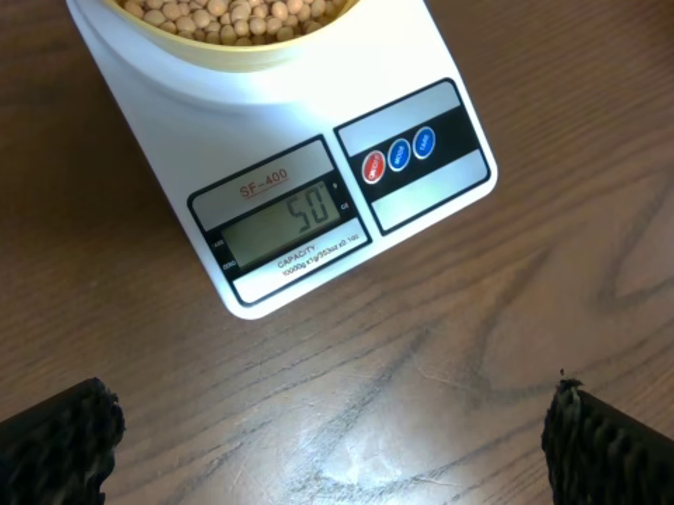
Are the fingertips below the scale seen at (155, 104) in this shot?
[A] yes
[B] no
A
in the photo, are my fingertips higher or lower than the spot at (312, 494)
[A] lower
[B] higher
B
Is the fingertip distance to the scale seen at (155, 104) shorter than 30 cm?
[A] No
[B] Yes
B
